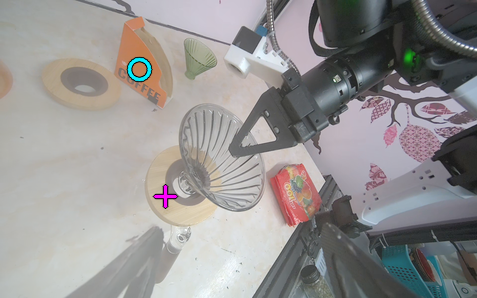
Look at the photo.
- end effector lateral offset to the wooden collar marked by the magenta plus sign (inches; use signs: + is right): -3.4
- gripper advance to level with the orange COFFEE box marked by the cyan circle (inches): 11.8
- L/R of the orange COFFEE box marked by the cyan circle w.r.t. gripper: left
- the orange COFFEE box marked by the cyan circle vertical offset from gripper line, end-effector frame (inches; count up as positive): 2.3
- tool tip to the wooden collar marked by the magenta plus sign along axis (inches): 3.4
